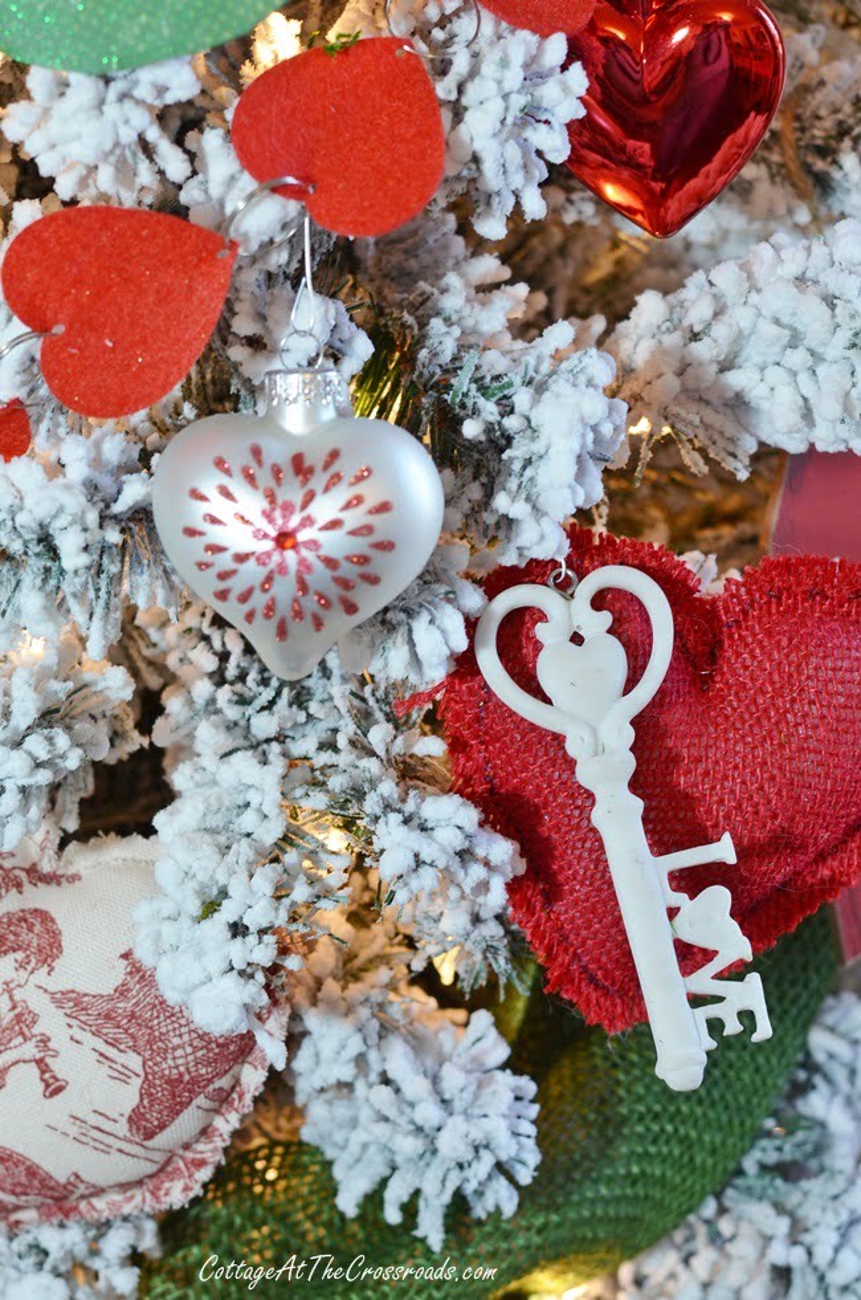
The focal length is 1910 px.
Q: Quick one: is the ornament silver cap under 30 mm wide?
A: Yep.
Q: Jaw opening for the silver glass heart ornament @ [298, 517], in millimetres? Number only.
A: 65
Q: How far is the white key ornament @ [619, 807] to the silver glass heart ornament @ [298, 517], in millimetres? Number only.
A: 111
Q: What's the camera's distance to the ornament silver cap, in millimetres? Number only.
A: 428
